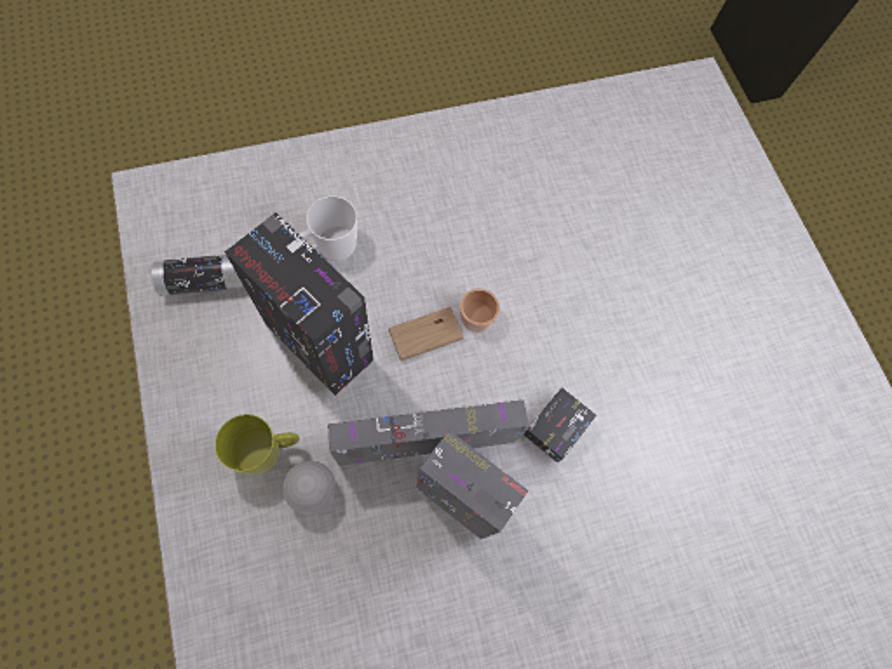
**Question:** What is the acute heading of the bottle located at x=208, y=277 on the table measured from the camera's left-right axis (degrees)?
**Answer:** approx. 8 degrees

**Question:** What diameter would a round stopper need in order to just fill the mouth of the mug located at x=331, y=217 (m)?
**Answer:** approx. 0.069 m

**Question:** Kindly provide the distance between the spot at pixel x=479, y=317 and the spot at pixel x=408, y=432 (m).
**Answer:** approx. 0.245 m

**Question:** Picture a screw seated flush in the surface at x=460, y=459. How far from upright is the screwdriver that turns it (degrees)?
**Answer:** approx. 0 degrees

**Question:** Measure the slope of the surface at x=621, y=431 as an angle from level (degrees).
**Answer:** approx. 0 degrees

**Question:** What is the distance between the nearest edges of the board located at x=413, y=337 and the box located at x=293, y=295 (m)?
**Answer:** approx. 0.036 m

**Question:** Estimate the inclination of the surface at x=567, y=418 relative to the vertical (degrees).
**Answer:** approx. 90 degrees

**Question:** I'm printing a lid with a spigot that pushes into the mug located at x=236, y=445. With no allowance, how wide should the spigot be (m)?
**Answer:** approx. 0.069 m

